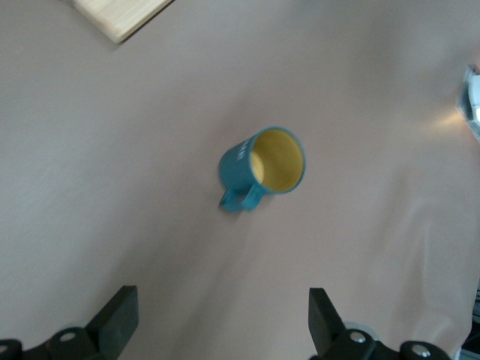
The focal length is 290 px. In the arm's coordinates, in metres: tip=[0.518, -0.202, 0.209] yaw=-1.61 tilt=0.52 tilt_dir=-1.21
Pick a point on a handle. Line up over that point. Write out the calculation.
Handle: pixel (232, 202)
Going straight down, the gripper lands at: (152, 252)
Offset right in the picture ~ 0.097 m
Offset up in the picture ~ 0.061 m
Picture right, in the arm's axes = (cos(yaw), sin(yaw)) = (cos(-1.61), sin(-1.61)) = (-0.039, -0.999)
Picture up, in the arm's axes = (-sin(yaw), cos(yaw)) = (0.999, -0.039)
Move = offset right * picture right + offset up * picture up = 0.097 * (-0.039, -0.999) + 0.061 * (0.999, -0.039) = (0.057, -0.099) m
Target = tip + move = (0.518, -0.202) + (0.057, -0.099) = (0.575, -0.301) m
Length of the move = sqrt(0.057**2 + (-0.099)**2) = 0.114 m
Lined up before the move (within 0.02 m)? 0.114 >= 0.02, so no
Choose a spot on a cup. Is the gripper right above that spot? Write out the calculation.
Cup: pixel (265, 164)
Going straight down, the gripper lands at: (152, 252)
Offset right in the picture ~ 0.149 m
Offset up in the picture ~ 0.114 m
Picture right, in the arm's axes = (cos(yaw), sin(yaw)) = (cos(-1.61), sin(-1.61)) = (-0.039, -0.999)
Picture up, in the arm's axes = (-sin(yaw), cos(yaw)) = (0.999, -0.039)
Move = offset right * picture right + offset up * picture up = 0.149 * (-0.039, -0.999) + 0.114 * (0.999, -0.039) = (0.108, -0.153) m
Target = tip + move = (0.518, -0.202) + (0.108, -0.153) = (0.626, -0.355) m
Length of the move = sqrt(0.108**2 + (-0.153)**2) = 0.187 m
Lined up (within 0.02 m)? 0.187 >= 0.02, so no
